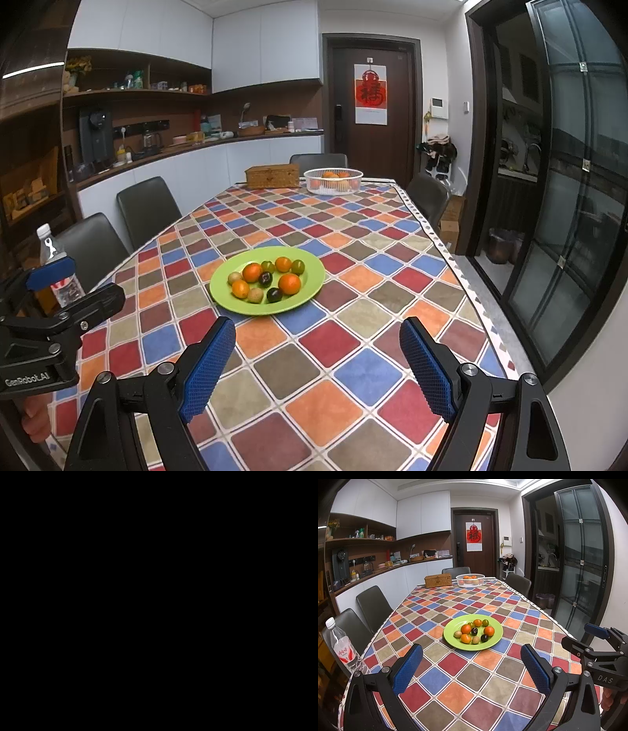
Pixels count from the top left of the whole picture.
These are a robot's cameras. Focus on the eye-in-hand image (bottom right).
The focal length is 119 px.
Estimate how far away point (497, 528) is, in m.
2.001
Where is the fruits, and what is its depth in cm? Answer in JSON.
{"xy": [473, 632], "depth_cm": 42.3}
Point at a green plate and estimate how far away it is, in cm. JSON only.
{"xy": [492, 644], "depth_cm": 36.8}
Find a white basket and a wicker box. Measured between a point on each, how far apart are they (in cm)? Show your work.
White basket: pixel (470, 583), depth ~ 100.1 cm
Wicker box: pixel (438, 580), depth ~ 105.0 cm
Gap across the image ~ 30.3 cm
Depth gap = 105.0 - 100.1 = 4.9 cm
Distance = sqrt(gap across the image**2 + depth gap**2) = sqrt(30.3**2 + 4.9**2) = 30.7 cm
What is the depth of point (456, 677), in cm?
28.1
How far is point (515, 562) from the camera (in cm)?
209.7
